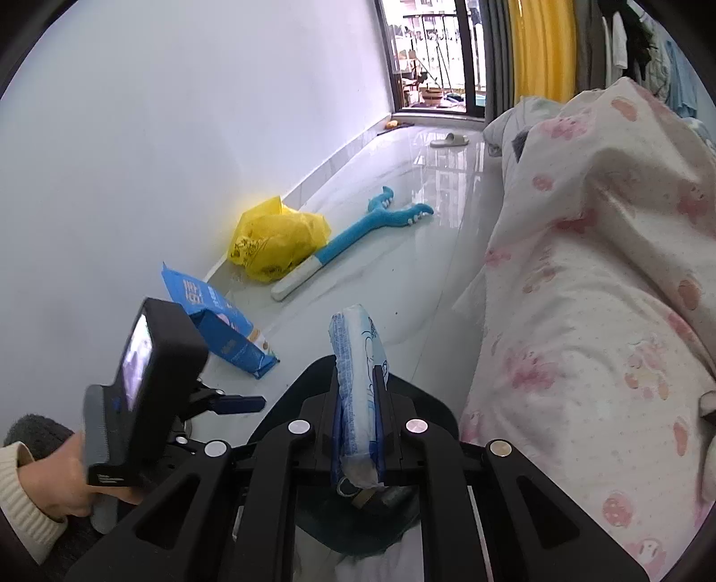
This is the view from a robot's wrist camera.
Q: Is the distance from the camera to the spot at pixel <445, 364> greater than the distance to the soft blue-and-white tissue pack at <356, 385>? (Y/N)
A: Y
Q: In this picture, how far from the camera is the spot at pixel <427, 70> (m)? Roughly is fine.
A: 2.03 m
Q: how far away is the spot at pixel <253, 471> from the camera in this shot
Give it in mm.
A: 54 mm
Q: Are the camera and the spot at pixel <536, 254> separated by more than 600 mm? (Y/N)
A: N
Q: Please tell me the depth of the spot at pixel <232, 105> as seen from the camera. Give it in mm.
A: 693 mm
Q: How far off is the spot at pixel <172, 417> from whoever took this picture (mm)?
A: 111 mm
